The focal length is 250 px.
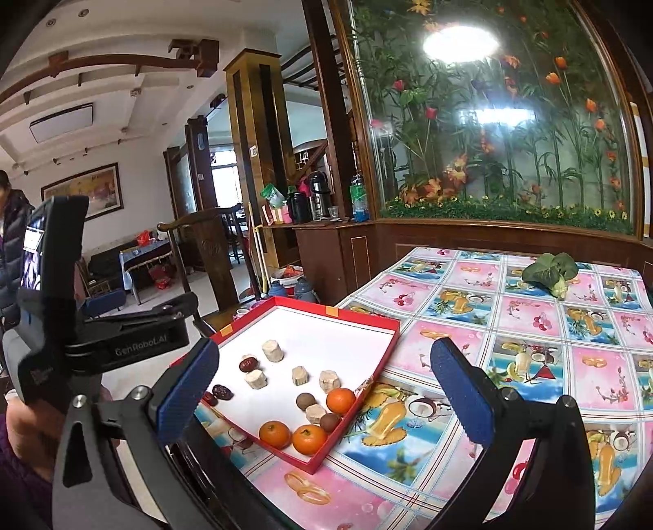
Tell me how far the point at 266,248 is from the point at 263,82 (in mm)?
1679

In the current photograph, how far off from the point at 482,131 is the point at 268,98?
75.26 inches

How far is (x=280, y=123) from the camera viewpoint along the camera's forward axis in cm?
212.0

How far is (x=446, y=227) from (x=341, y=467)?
1.373 metres

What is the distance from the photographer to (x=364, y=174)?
1552 millimetres

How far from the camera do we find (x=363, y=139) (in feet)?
4.838

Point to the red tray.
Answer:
[369, 381]

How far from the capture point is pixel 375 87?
1.333m

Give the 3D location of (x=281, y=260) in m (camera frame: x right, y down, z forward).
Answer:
(-0.400, -0.080, 2.344)

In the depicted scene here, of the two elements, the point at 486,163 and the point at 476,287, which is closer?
the point at 476,287

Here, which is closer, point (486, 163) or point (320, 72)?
point (486, 163)

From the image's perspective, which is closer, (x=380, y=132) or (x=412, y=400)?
(x=412, y=400)

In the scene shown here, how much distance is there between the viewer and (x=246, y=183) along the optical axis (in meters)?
2.240

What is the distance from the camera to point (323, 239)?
1749mm

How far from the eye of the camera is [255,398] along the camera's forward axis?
28.4cm

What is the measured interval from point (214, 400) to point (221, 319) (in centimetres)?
91.3

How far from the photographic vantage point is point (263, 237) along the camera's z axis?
7.619 feet

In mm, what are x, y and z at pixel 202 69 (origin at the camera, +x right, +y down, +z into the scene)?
(-1117, -1834, 1548)
